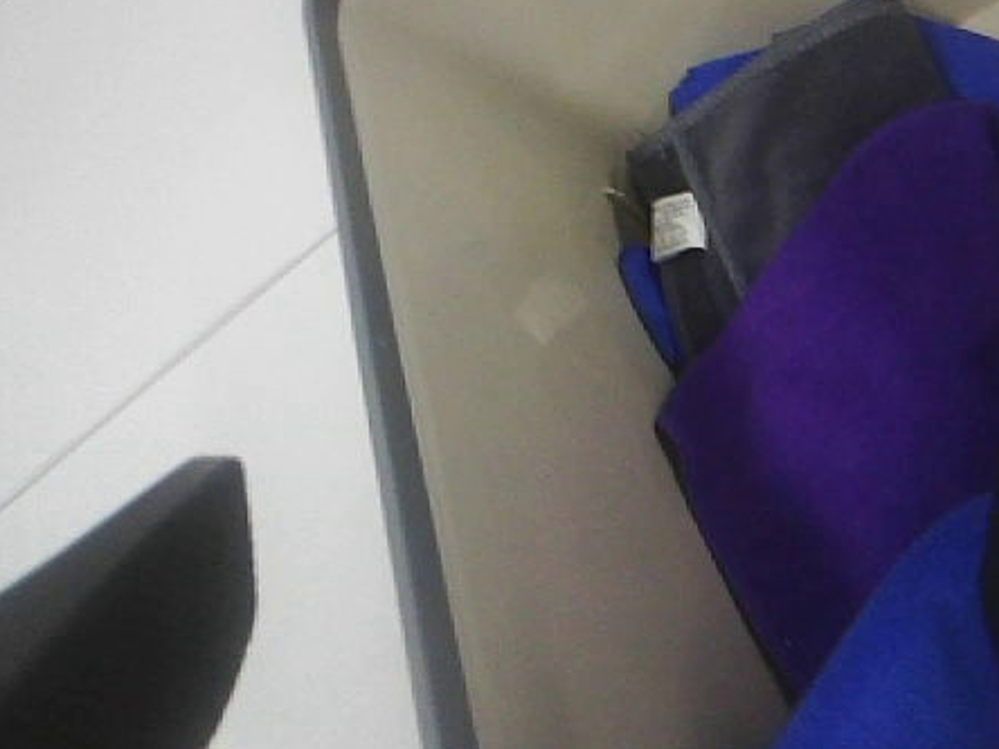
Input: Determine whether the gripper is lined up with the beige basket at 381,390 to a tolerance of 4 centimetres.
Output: No
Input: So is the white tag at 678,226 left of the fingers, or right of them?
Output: Right
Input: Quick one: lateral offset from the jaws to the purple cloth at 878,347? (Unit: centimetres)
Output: 8.9 centimetres right
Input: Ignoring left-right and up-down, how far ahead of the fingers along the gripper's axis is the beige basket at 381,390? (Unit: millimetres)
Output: Roughly 128 millimetres
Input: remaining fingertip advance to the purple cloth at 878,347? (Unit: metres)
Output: Roughly 0.214 metres
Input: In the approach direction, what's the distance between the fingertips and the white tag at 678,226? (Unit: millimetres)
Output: Roughly 297 millimetres
